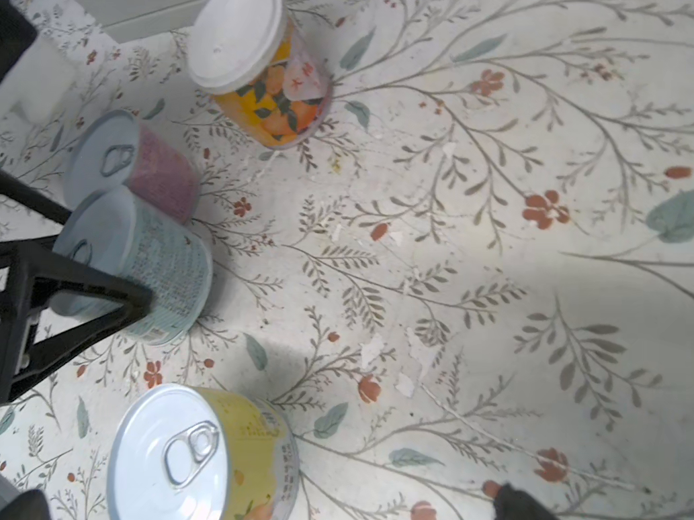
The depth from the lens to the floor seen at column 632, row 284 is 8.2 inches.
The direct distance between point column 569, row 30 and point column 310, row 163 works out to 5.9 inches.
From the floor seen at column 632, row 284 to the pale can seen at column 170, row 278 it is 8.5 inches.
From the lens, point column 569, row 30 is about 9.9 inches away.
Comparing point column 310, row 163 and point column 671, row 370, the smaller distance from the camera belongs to point column 671, row 370.
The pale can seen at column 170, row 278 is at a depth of 9.4 inches.
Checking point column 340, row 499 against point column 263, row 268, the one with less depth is point column 340, row 499.
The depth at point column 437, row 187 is 10.0 inches.
